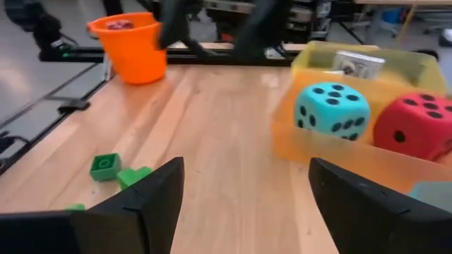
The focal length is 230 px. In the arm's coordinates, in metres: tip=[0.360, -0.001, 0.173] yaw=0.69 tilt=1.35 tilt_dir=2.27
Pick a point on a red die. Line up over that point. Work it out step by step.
Red die: at (417, 127)
Going straight down, the gripper lands: below the picture
Offset right in the picture ≈ 0.225 m
Offset up in the picture ≈ 0.160 m
Picture right, in the arm's axes = (cos(yaw), sin(yaw)) = (cos(0.69), sin(0.69)) = (0.771, 0.637)
Picture up, in the arm's axes = (-sin(yaw), cos(yaw)) = (-0.637, 0.771)
Move = offset right × picture right + offset up × picture up = 0.225 × (0.771, 0.637) + 0.160 × (-0.637, 0.771) = (0.072, 0.267) m
New position = tip + move = (0.360, -0.001) + (0.072, 0.267) = (0.432, 0.266) m
Length of the move = √(0.072² + 0.267²) = 0.277 m
Lined up already (within 0.02 m)? 0.277 ≥ 0.02, so no
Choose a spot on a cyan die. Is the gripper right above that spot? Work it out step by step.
Cyan die: at (332, 109)
Going straight down, the gripper lands: below the picture
Offset right in the picture ≈ 0.124 m
Offset up in the picture ≈ 0.185 m
Picture right, in the arm's axes = (cos(yaw), sin(yaw)) = (cos(0.69), sin(0.69)) = (0.771, 0.637)
Picture up, in the arm's axes = (-sin(yaw), cos(yaw)) = (-0.637, 0.771)
Move = offset right × picture right + offset up × picture up = 0.124 × (0.771, 0.637) + 0.185 × (-0.637, 0.771) = (-0.022, 0.222) m
New position = tip + move = (0.360, -0.001) + (-0.022, 0.222) = (0.338, 0.221) m
Length of the move = √((-0.022)² + 0.222²) = 0.223 m
Lined up (within 0.02 m)? 0.223 ≥ 0.02, so no
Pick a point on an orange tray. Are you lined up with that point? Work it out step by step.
Orange tray: at (318, 152)
Going straight down, the gripper lands: below the picture
Offset right in the picture ≈ 0.106 m
Offset up in the picture ≈ 0.157 m
Picture right, in the arm's axes = (cos(yaw), sin(yaw)) = (cos(0.69), sin(0.69)) = (0.771, 0.637)
Picture up, in the arm's axes = (-sin(yaw), cos(yaw)) = (-0.637, 0.771)
Move = offset right × picture right + offset up × picture up = 0.106 × (0.771, 0.637) + 0.157 × (-0.637, 0.771) = (-0.018, 0.189) m
New position = tip + move = (0.360, -0.001) + (-0.018, 0.189) = (0.342, 0.188) m
Length of the move = √((-0.018)² + 0.189²) = 0.190 m
Lined up (within 0.02 m)? 0.190 ≥ 0.02, so no
